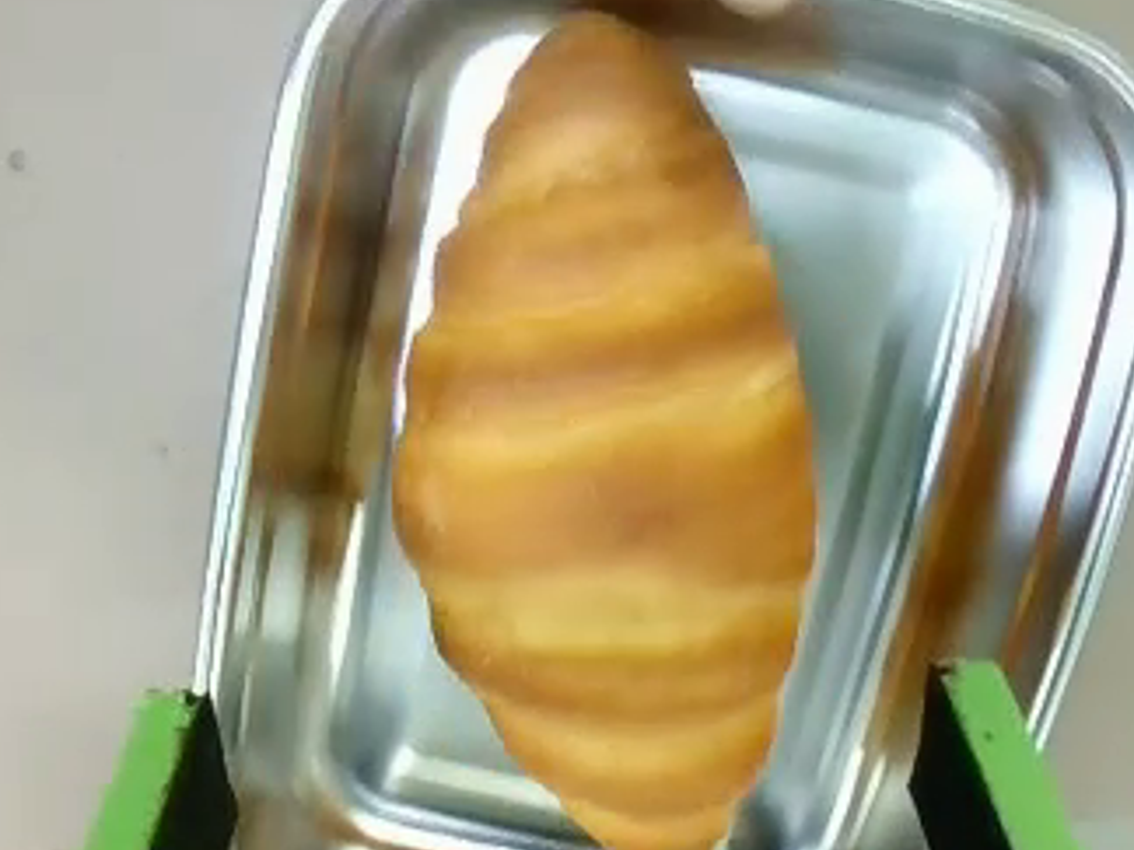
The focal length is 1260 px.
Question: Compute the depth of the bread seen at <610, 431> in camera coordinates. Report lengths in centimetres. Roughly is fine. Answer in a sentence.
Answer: The bread seen at <610, 431> has a depth from the camera of 17 cm.

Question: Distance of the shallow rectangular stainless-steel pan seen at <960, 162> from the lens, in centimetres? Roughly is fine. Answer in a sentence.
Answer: The z-distance from the camera to the shallow rectangular stainless-steel pan seen at <960, 162> is 21 cm.

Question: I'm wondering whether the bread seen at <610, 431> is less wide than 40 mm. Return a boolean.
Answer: false

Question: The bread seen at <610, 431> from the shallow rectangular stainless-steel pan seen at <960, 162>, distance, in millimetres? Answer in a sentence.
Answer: The real-world distance between the bread seen at <610, 431> and the shallow rectangular stainless-steel pan seen at <960, 162> is approximately 86 mm.

